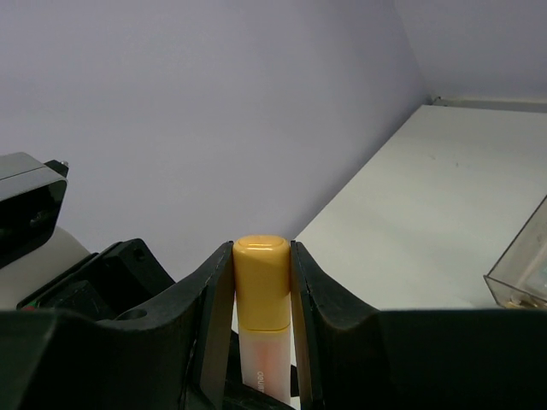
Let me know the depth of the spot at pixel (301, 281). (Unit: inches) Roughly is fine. That's 4 in.
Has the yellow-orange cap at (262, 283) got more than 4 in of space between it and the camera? Yes
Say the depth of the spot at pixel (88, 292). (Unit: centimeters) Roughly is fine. I'd say 14 cm.
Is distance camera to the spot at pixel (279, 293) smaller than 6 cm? No
